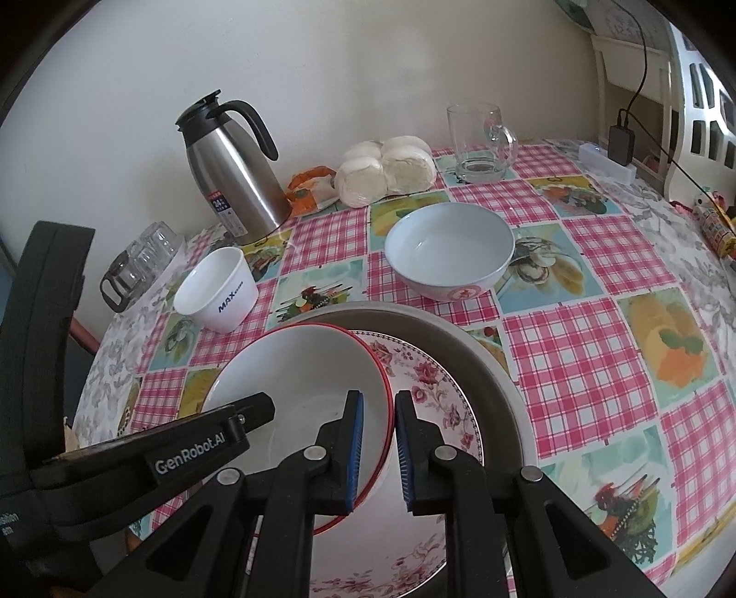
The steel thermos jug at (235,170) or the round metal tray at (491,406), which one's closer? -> The round metal tray is nearer the lens.
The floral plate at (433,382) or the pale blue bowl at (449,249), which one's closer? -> The floral plate is nearer the lens.
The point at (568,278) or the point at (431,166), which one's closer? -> The point at (568,278) is nearer the lens.
